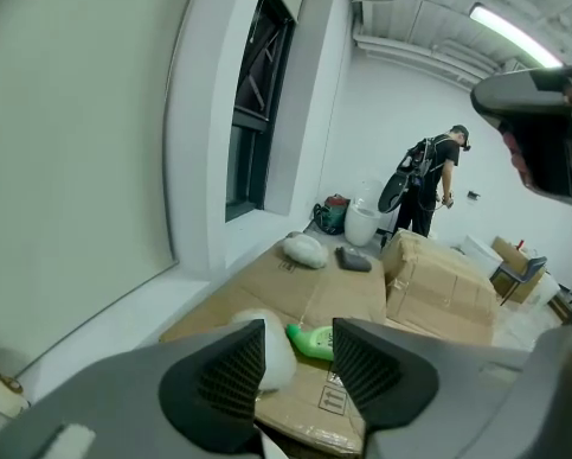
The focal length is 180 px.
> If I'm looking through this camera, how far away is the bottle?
Roughly 13.6 inches.
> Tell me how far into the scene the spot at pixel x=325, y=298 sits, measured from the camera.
Roughly 20.3 inches.
